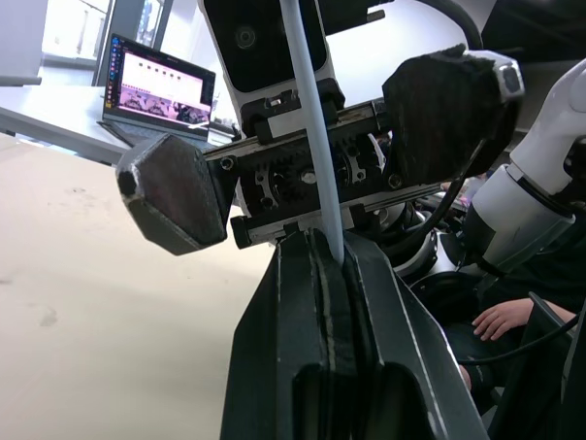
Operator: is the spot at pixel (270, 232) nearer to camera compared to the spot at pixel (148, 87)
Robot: yes
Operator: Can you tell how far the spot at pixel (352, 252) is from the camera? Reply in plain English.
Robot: Roughly 0.074 m from the viewpoint.
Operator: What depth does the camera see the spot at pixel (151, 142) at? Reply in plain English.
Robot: Depth: 0.084 m.
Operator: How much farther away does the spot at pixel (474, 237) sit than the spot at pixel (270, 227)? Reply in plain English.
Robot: About 0.156 m further away.
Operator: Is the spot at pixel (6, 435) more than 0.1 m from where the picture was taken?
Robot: yes
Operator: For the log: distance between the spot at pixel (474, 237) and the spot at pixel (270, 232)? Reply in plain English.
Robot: approx 0.218 m
